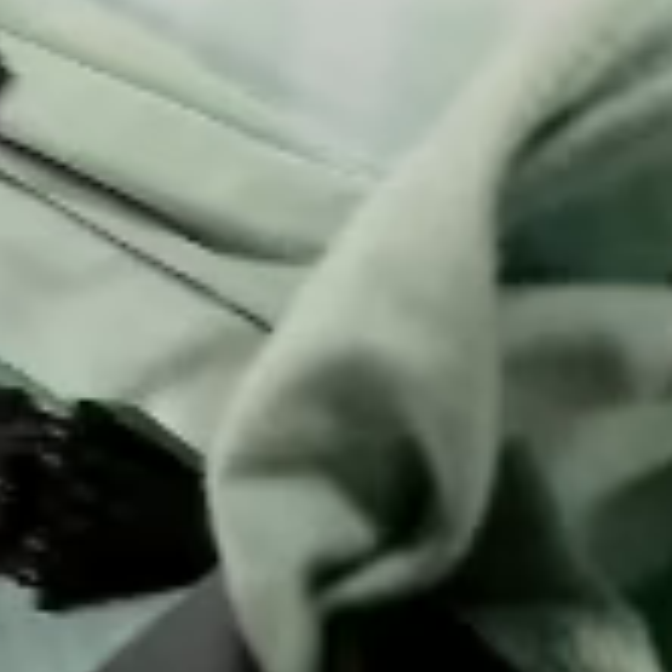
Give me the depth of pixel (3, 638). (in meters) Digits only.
0.564
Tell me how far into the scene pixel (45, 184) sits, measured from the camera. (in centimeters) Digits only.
50.1
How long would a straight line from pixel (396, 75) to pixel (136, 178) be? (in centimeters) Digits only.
9.8
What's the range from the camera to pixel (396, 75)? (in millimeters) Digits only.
466
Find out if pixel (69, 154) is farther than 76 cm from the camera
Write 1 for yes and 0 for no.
0
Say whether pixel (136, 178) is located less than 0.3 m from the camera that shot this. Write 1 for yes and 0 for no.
0
